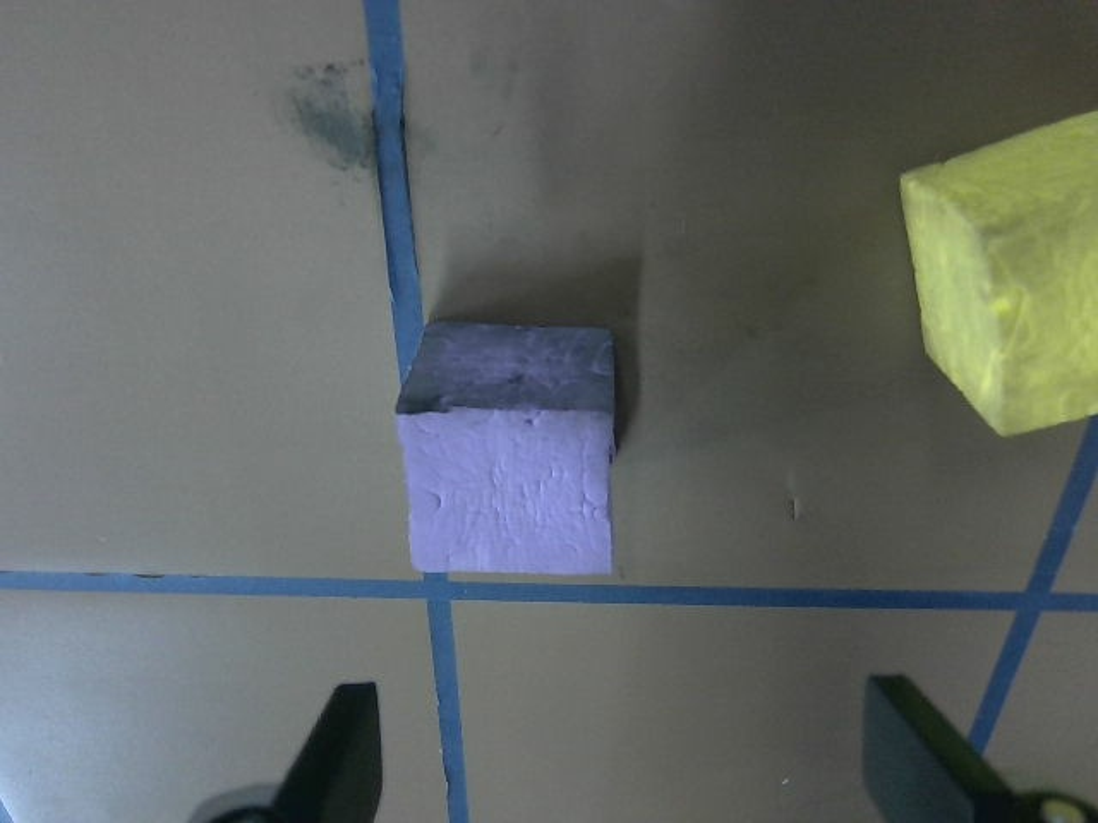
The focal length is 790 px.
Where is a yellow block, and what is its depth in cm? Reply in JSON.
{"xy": [1001, 215], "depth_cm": 19.2}
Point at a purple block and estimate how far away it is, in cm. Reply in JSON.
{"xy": [505, 407], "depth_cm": 21.5}
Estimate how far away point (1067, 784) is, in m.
0.370
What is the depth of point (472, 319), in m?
0.265
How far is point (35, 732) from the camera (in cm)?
37.5
